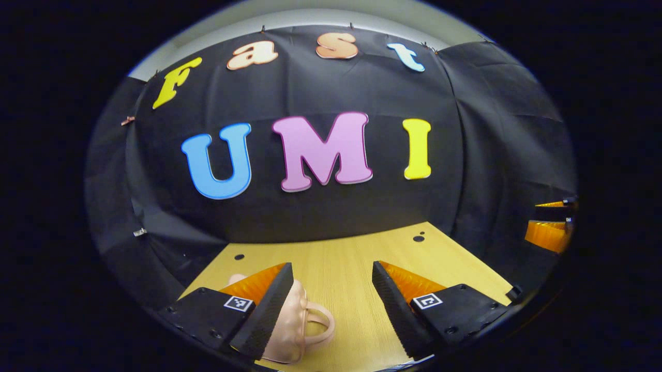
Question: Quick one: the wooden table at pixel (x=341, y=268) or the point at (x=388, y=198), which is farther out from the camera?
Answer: point at (x=388, y=198)

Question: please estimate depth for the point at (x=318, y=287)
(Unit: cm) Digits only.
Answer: 47.7

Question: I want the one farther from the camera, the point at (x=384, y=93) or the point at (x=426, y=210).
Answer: point at (x=426, y=210)

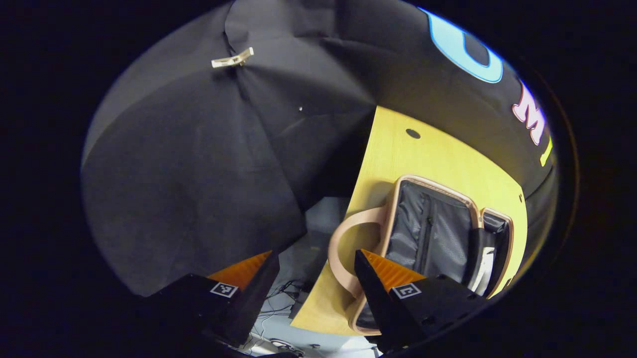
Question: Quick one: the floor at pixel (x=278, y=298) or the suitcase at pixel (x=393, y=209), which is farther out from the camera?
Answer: floor

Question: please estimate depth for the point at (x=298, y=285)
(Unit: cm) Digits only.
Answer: 78.6

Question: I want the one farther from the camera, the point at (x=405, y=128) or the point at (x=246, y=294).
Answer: point at (x=405, y=128)

